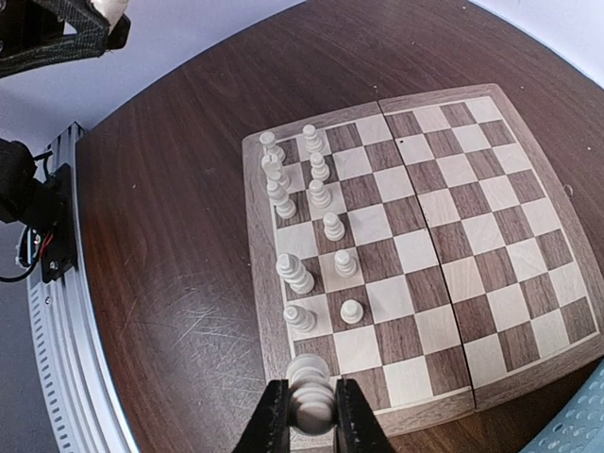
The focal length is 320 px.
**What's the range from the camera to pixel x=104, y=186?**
376 mm

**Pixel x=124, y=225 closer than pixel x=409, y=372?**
no

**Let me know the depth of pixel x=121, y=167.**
383 mm

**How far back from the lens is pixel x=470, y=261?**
219 mm

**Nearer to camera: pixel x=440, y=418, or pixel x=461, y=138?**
pixel x=440, y=418

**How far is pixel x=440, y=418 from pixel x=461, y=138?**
236 mm

